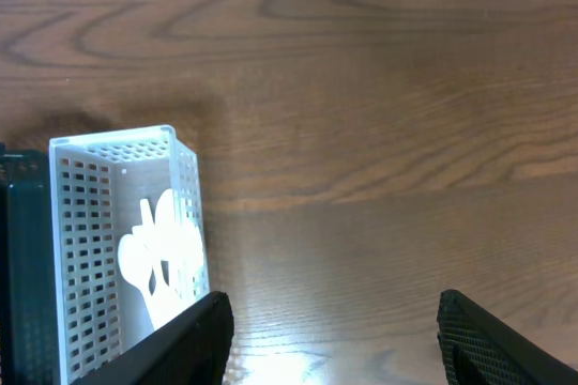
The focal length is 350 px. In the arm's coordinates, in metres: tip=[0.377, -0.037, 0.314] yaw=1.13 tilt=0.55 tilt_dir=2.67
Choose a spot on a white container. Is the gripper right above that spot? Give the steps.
White container: at (116, 167)
Spot straight below the gripper: (325, 252)
Gap right in the picture ≈ -0.255 m
Gap up in the picture ≈ 0.101 m
Picture right, in the arm's axes = (cos(yaw), sin(yaw)) = (cos(1.13), sin(1.13)) = (0.427, 0.904)
Picture up, in the arm's axes = (-sin(yaw), cos(yaw)) = (-0.904, 0.427)
Move = gap right × picture right + gap up × picture up = -0.255 × (0.427, 0.904) + 0.101 × (-0.904, 0.427) = (-0.200, -0.187) m
Goal = tip + move = (0.377, -0.037) + (-0.200, -0.187) = (0.177, -0.224) m
Distance to move = √((-0.200)² + (-0.187)²) = 0.274 m
Lined up (within 0.02 m)? 0.274 ≥ 0.02, so no
